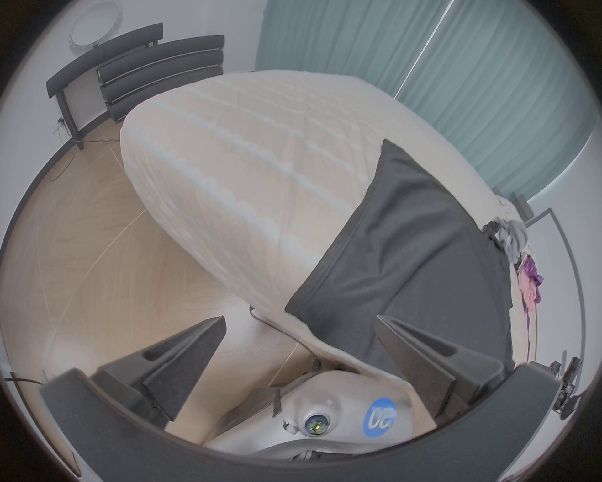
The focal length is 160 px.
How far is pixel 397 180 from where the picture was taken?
23.5cm

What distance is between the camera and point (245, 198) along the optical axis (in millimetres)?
163

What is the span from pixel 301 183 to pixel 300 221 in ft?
0.169

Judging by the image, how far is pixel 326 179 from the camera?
0.198 metres

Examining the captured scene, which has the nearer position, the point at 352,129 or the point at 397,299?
the point at 397,299

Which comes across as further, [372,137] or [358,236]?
[372,137]

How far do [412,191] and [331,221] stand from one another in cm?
18.0

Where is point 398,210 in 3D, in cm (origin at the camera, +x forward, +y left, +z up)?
(20.5, -13.7, 4.3)

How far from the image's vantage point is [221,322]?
0.091 m

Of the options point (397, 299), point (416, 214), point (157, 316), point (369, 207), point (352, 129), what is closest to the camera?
point (397, 299)

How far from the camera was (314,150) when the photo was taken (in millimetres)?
217

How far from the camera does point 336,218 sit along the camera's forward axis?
0.177m

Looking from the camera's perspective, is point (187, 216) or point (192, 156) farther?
point (187, 216)

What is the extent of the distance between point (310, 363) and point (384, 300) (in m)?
0.472

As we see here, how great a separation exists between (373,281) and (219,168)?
213 millimetres

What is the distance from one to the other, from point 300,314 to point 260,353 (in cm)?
41.3

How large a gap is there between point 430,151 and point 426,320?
0.569 metres

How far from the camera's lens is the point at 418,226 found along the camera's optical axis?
205mm

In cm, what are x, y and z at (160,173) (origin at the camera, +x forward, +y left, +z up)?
(17.9, 20.4, 9.9)

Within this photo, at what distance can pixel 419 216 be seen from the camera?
21.6 centimetres

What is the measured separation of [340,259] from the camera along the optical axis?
15.7cm

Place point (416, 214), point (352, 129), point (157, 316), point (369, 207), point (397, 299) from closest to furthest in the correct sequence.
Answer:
point (397, 299)
point (369, 207)
point (416, 214)
point (352, 129)
point (157, 316)

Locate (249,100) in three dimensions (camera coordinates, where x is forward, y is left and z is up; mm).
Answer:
(248, 100, 275)
